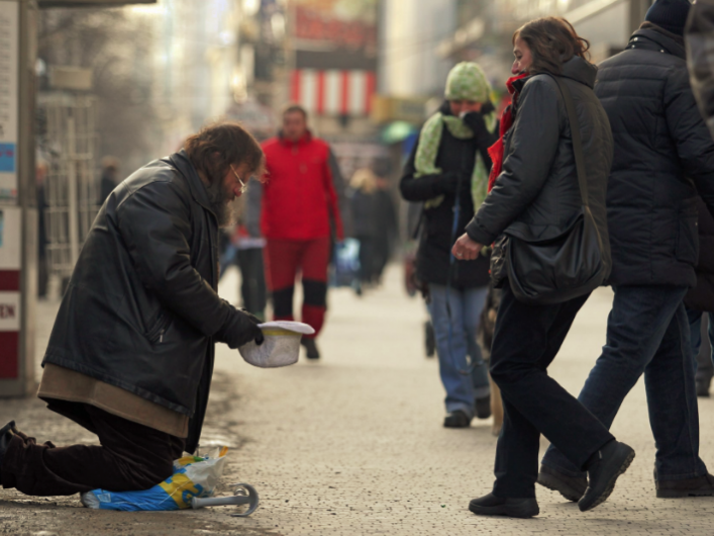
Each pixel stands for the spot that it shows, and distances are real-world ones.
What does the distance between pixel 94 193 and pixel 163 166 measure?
1170 centimetres

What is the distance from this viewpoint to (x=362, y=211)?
37.5 meters

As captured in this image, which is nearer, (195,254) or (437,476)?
(195,254)

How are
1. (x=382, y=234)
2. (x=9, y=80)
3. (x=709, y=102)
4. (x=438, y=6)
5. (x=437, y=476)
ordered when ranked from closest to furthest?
(x=709, y=102) → (x=437, y=476) → (x=9, y=80) → (x=382, y=234) → (x=438, y=6)

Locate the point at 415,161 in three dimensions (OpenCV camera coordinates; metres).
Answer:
(0.33, -0.60, 13.53)

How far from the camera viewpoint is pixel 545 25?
864cm

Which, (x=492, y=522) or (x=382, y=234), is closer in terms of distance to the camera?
(x=492, y=522)

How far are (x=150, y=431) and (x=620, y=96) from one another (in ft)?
7.41

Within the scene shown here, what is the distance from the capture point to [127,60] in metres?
68.5

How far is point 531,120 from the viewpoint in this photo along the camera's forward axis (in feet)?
27.1

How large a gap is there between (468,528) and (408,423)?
514 cm

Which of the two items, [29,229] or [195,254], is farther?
[29,229]

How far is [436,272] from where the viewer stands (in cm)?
1332

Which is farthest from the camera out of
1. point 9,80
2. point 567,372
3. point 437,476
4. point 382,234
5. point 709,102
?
point 382,234

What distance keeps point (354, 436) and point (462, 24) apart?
5266 centimetres

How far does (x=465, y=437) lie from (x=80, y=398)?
445 cm

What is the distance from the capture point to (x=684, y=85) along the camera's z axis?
8979 millimetres

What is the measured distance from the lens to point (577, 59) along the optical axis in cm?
862

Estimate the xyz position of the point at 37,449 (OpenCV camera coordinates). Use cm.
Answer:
(-113, 64, 848)

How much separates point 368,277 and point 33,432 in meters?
25.6

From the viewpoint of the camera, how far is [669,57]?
9.21 m

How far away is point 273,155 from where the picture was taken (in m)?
18.9

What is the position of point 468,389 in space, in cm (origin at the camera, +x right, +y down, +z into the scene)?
(61, 66, 1311)
